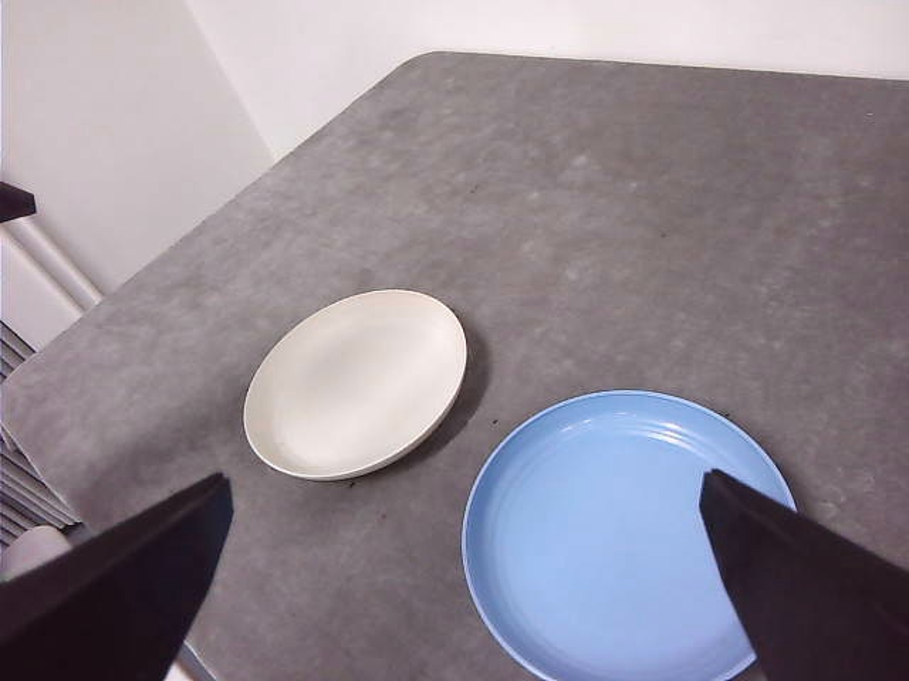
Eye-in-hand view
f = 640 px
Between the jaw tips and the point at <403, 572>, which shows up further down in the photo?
the point at <403, 572>
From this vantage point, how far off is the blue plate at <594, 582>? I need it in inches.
15.6 inches
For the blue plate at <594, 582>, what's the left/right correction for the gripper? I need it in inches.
3.1 inches right
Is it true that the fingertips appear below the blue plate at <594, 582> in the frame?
no
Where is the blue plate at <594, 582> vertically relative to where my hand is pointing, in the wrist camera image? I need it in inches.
8.3 inches down
